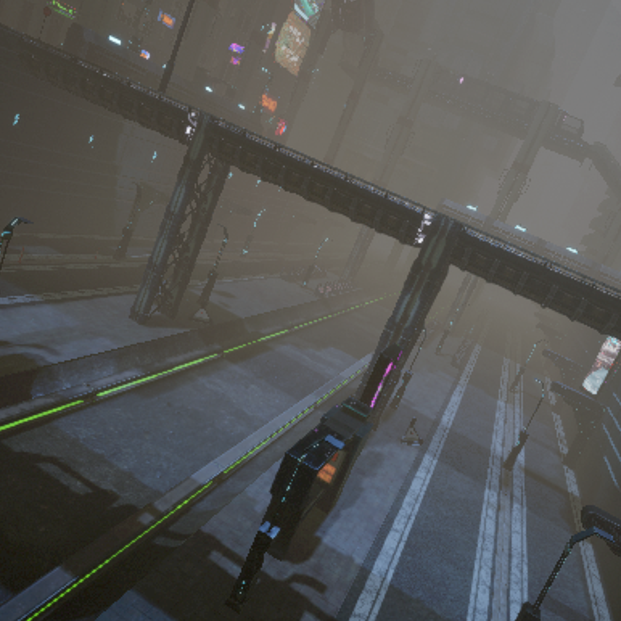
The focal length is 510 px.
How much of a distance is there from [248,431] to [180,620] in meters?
11.9

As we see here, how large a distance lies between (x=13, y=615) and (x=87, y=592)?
2166mm

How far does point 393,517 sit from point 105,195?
3267 cm

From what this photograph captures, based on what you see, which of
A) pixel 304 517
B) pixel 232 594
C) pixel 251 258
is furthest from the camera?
pixel 251 258

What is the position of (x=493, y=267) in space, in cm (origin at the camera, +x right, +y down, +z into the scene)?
(810, -189, 2180)

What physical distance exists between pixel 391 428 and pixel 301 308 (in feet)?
64.4

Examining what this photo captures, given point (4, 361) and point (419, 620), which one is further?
point (4, 361)

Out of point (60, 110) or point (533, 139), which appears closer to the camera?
point (60, 110)

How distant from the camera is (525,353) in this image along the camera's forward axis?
6593cm

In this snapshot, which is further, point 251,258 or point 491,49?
point 491,49

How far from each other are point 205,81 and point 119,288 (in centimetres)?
2638

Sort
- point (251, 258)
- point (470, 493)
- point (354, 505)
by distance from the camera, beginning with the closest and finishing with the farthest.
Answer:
1. point (354, 505)
2. point (470, 493)
3. point (251, 258)

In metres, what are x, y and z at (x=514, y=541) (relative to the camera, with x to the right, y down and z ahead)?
(9.30, 10.43, 22.93)

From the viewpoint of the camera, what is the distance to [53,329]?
85.7 ft

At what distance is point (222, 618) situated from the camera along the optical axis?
1457cm

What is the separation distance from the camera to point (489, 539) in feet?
73.4

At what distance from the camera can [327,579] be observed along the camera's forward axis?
17.1m

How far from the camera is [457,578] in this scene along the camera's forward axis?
63.1ft

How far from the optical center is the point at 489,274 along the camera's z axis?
22.0m

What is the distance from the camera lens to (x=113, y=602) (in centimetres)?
1447

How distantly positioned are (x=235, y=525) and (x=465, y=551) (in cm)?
969

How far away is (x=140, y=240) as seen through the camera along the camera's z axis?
1823 inches

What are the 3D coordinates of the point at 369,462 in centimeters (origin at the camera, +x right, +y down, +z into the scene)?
(294, 723, 2488)
